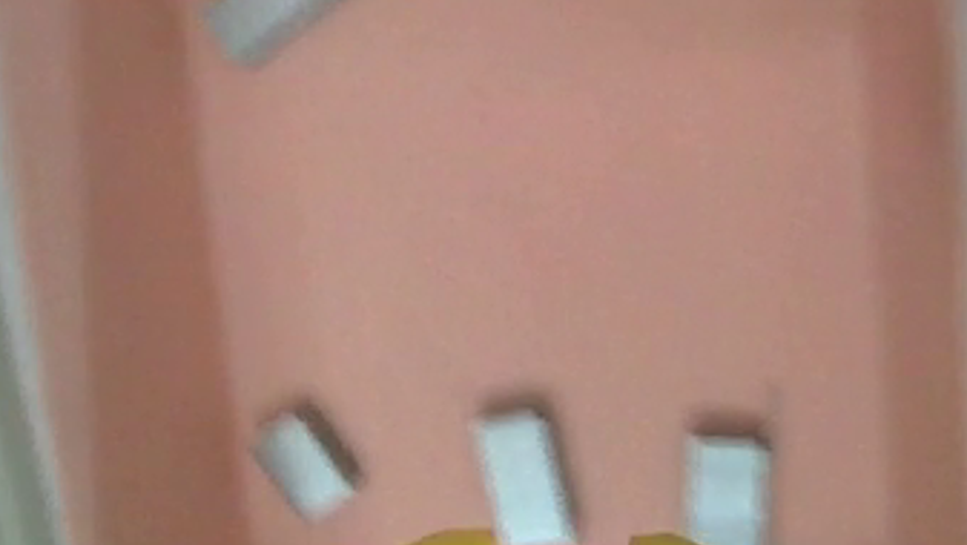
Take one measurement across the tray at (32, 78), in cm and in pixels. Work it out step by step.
Actual size ≈ 13.1 cm
Edge pixels: (6, 127), (951, 69)
Apparent size = √((951 - 6)² + (127 - 69)²) = 947 px
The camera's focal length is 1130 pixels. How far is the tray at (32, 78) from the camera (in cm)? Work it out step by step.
Depth = focal length · actual size / apparent size = 1130 · 13.1 / 947 = 15.6 cm
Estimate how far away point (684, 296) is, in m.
0.189
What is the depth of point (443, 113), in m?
0.193
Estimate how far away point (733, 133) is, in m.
0.184
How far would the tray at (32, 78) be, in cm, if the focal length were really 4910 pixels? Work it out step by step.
Depth = focal length · actual size / apparent size = 4910 · 13.1 / 947 = 67.9 cm
